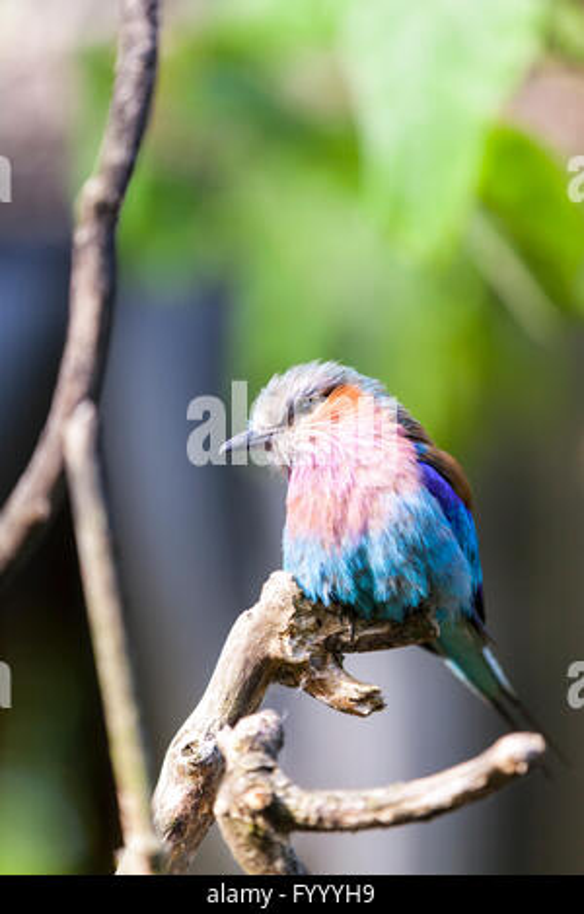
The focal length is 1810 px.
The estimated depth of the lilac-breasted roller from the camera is 121.8 centimeters.
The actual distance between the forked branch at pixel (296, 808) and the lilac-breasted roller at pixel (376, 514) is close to 25.4 centimeters.
